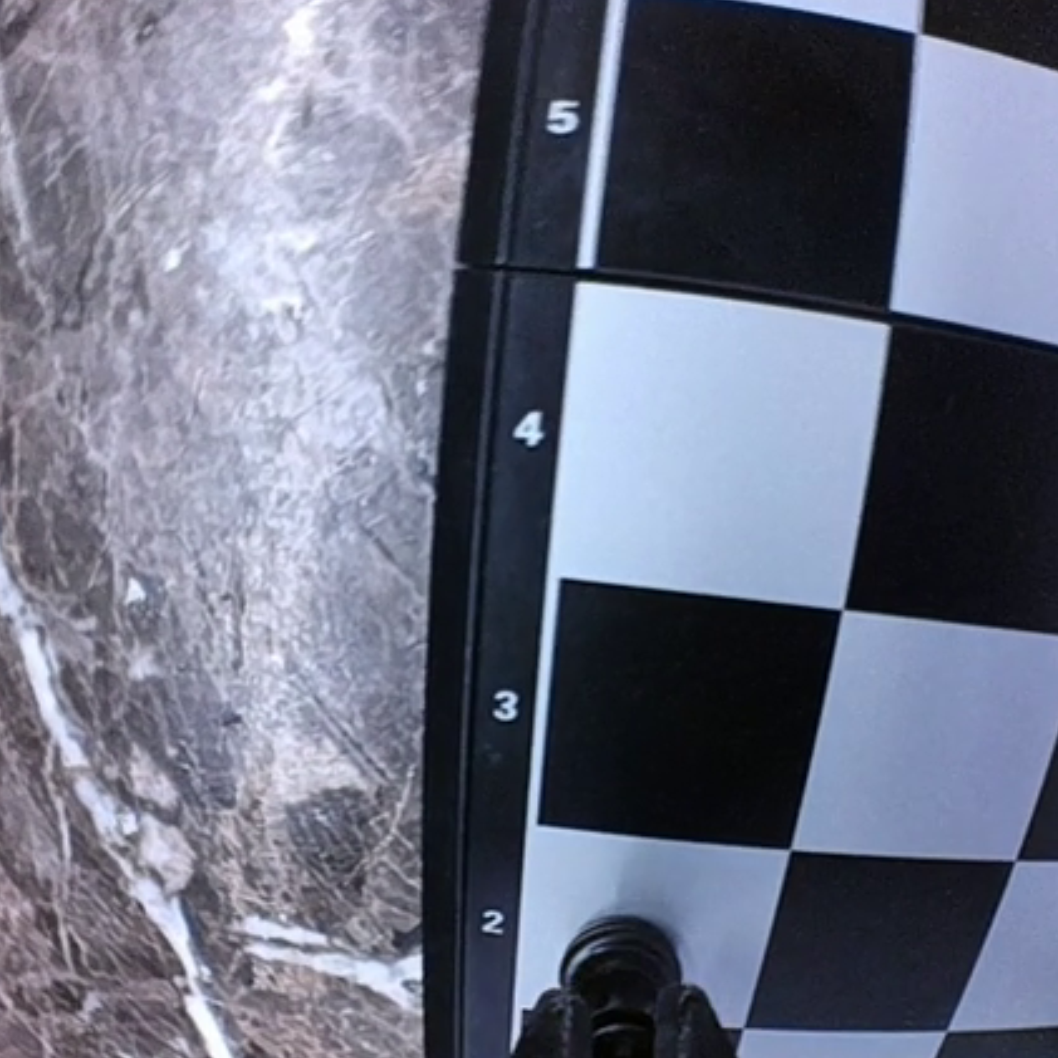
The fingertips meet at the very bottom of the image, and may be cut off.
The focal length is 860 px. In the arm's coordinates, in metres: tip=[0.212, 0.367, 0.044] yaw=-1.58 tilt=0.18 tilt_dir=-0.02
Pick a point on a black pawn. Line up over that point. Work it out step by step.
Black pawn: at (621, 961)
Where the gripper would land: (621, 1024)
Gap right in the image ≈ 0.000 m
Gap up in the image ≈ 0.004 m
Image right, in the arm's axes = (cos(yaw), sin(yaw)) = (cos(-1.58), sin(-1.58)) = (-0.009, -1.000)
Image up, in the arm's axes = (-sin(yaw), cos(yaw)) = (1.000, -0.009)
Move = gap right × image right + gap up × image up = 0.000 × (-0.009, -1.000) + 0.004 × (1.000, -0.009) = (0.004, 0.000) m
Target = tip + move = (0.212, 0.367) + (0.004, 0.000) = (0.216, 0.367) m
Distance to move = √(0.004² + 0.000²) = 0.004 m
Already lined up (within 0.02 m)? 0.004 < 0.02, so yes
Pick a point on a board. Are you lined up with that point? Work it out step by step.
Board: at (938, 554)
Where the gripper would land: (621, 1024)
Gap right in the image ≈ 0.036 m
Gap up in the image ≈ 0.054 m
Image right, in the arm's axes = (cos(yaw), sin(yaw)) = (cos(-1.58), sin(-1.58)) = (-0.009, -1.000)
Image up, in the arm's axes = (-sin(yaw), cos(yaw)) = (1.000, -0.009)
Move = gap right × image right + gap up × image up = 0.036 × (-0.009, -1.000) + 0.054 × (1.000, -0.009) = (0.054, -0.036) m
Target = tip + move = (0.212, 0.367) + (0.054, -0.036) = (0.266, 0.331) m
Distance to move = √(0.054² + (-0.036)²) = 0.065 m
Lined up (within 0.02 m)? 0.065 ≥ 0.02, so no
